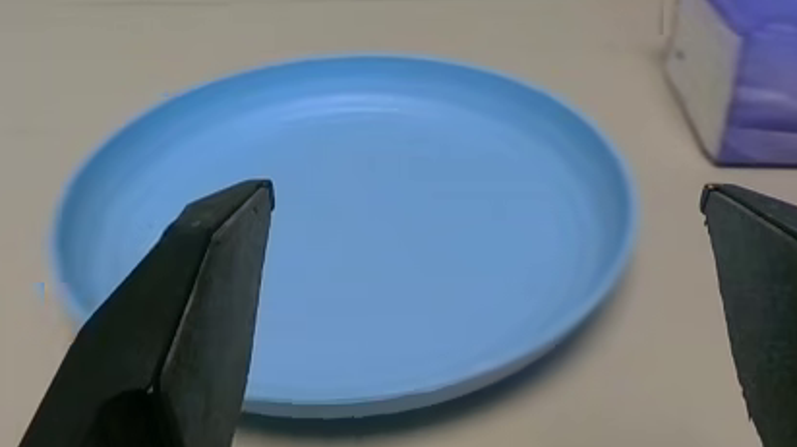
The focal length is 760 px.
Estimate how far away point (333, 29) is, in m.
0.43
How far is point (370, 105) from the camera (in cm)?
32.8
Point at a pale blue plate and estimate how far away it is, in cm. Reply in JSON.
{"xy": [351, 225], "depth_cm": 26.6}
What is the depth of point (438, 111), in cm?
32.0
